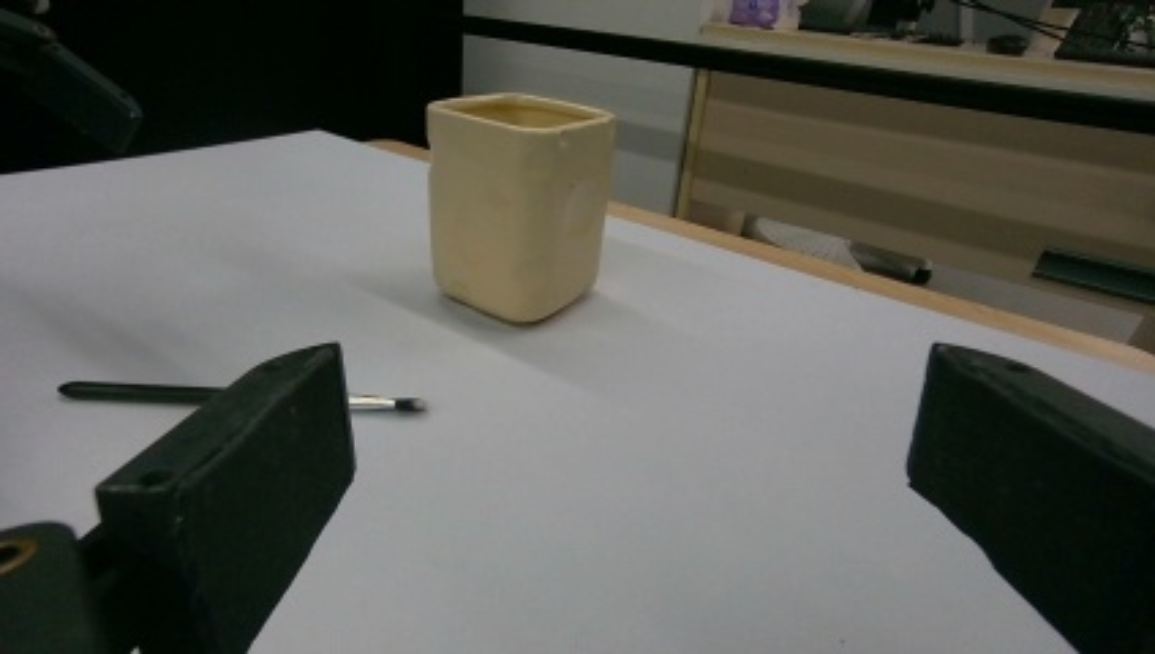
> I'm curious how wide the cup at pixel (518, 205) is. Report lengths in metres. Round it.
It measures about 0.10 m.
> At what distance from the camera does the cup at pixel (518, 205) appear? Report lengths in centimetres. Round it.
Maybe 29 cm.
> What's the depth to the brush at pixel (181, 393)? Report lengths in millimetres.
Roughly 255 mm from the viewpoint.
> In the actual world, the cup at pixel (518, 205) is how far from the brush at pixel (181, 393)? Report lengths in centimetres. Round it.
About 17 cm, straight-line.
